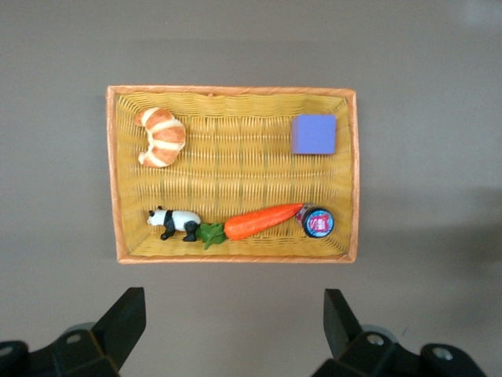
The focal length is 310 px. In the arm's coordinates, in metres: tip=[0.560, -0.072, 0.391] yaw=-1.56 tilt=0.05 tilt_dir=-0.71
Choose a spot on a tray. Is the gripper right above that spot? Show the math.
Tray: pixel (236, 166)
Where the gripper would land: (240, 218)
Gap right in the image ≈ -0.006 m
Gap up in the image ≈ 0.089 m
Image right, in the arm's axes = (cos(yaw), sin(yaw)) = (cos(-1.56), sin(-1.56)) = (0.011, -1.000)
Image up, in the arm's axes = (-sin(yaw), cos(yaw)) = (1.000, 0.011)
Move = gap right × image right + gap up × image up = -0.006 × (0.011, -1.000) + 0.089 × (1.000, 0.011) = (0.089, 0.007) m
New position = tip + move = (0.560, -0.072) + (0.089, 0.007) = (0.649, -0.065) m
Distance to move = √(0.089² + 0.007²) = 0.089 m
Lined up (within 0.02 m)? 0.089 ≥ 0.02, so no
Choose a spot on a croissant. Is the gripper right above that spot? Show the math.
Croissant: pixel (166, 131)
Where the gripper would land: (240, 218)
Gap right in the image ≈ -0.115 m
Gap up in the image ≈ 0.146 m
Image right, in the arm's axes = (cos(yaw), sin(yaw)) = (cos(-1.56), sin(-1.56)) = (0.011, -1.000)
Image up, in the arm's axes = (-sin(yaw), cos(yaw)) = (1.000, 0.011)
Move = gap right × image right + gap up × image up = -0.115 × (0.011, -1.000) + 0.146 × (1.000, 0.011) = (0.145, 0.117) m
New position = tip + move = (0.560, -0.072) + (0.145, 0.117) = (0.705, 0.045) m
Distance to move = √(0.145² + 0.117²) = 0.186 m
Lined up (within 0.02 m)? 0.186 ≥ 0.02, so no
